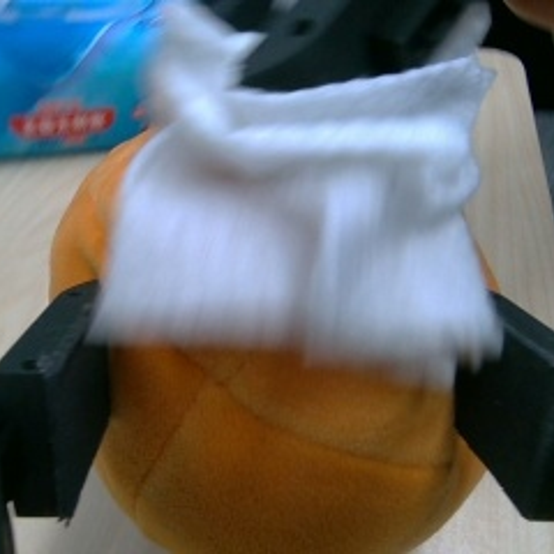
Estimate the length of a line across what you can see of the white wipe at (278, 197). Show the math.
Actual span ~ 5.6 cm
Edges: (130, 169), (470, 233)
Apparent span = sqrt((470 - 130)**2 + (233 - 169)**2) = 346 px
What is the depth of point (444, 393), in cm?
7.9
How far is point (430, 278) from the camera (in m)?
0.067
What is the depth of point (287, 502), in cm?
7.6
